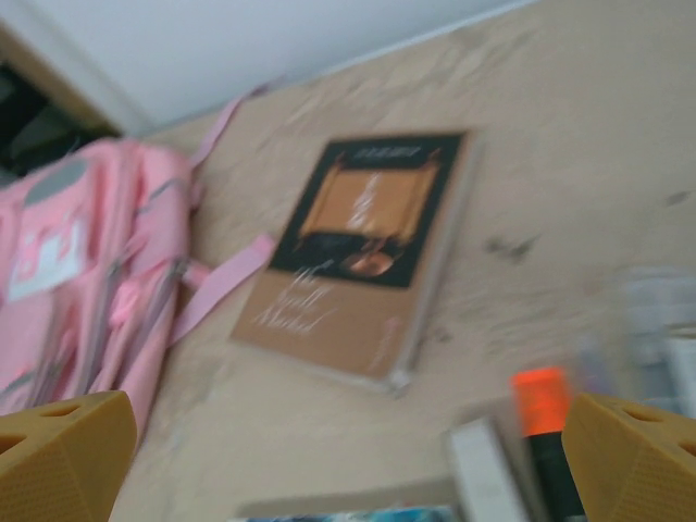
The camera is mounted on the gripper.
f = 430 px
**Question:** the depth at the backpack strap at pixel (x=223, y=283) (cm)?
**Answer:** 37.9 cm or so.

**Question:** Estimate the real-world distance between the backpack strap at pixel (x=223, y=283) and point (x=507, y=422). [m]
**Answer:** Close to 0.256 m.

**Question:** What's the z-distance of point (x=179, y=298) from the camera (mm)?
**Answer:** Around 395 mm.

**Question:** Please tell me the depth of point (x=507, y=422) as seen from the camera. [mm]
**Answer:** The depth is 237 mm.

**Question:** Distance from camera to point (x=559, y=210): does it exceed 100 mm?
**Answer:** Yes.

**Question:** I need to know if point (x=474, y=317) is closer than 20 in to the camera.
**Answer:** Yes.

